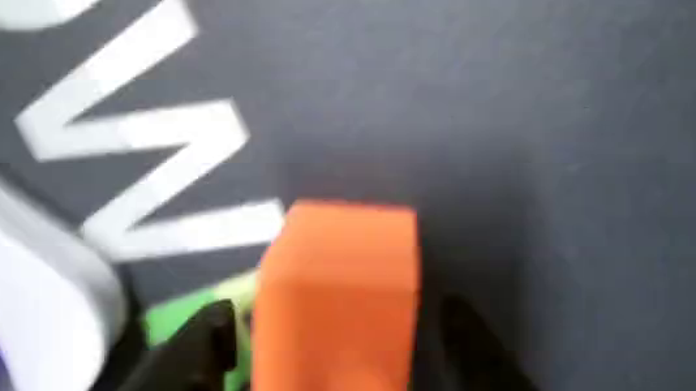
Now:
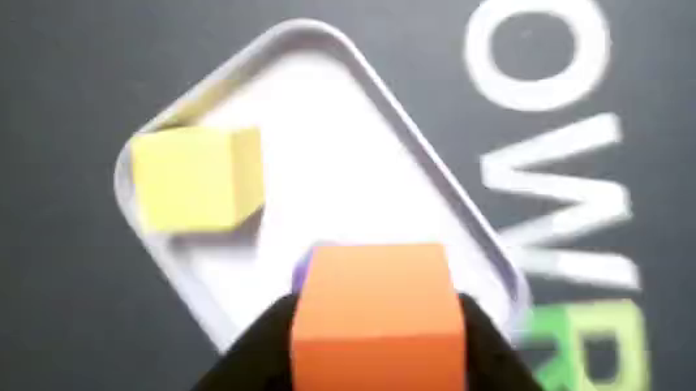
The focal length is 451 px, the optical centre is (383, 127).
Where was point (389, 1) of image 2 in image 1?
out of view
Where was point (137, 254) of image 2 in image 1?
out of view
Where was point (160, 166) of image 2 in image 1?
out of view
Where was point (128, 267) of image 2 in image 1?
out of view
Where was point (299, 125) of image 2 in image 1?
out of view
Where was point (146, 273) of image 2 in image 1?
out of view
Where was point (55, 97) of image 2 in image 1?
out of view
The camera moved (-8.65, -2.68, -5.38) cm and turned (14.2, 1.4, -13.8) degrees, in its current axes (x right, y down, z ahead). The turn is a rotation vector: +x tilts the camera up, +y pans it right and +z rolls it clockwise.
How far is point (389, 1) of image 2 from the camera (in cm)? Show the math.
Match in image 1: out of view, so can't triangulate
Depth ≈ 14.3 cm
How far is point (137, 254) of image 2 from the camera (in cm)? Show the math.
Match in image 1: out of view, so can't triangulate
Depth ≈ 15.0 cm
